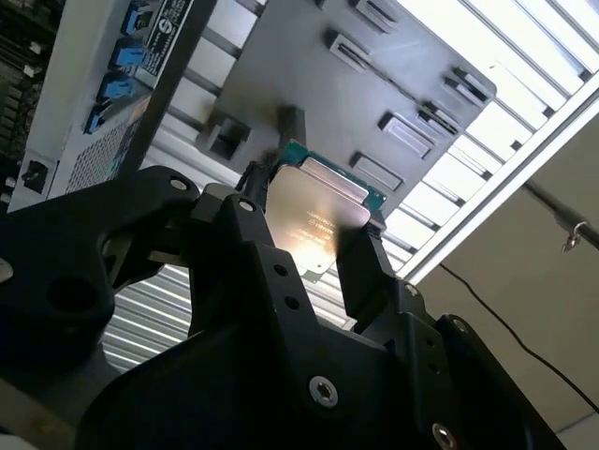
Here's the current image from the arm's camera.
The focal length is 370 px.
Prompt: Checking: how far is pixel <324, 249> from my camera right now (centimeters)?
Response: 15.4

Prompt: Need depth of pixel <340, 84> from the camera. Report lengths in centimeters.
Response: 33.9

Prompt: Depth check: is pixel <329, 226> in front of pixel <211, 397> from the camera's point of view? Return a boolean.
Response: false

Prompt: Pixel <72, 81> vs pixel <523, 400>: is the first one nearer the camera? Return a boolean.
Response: false

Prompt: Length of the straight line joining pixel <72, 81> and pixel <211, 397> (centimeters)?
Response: 17.8

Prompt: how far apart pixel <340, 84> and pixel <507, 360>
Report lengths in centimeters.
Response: 201.0

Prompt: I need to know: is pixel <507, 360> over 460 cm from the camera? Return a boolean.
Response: false

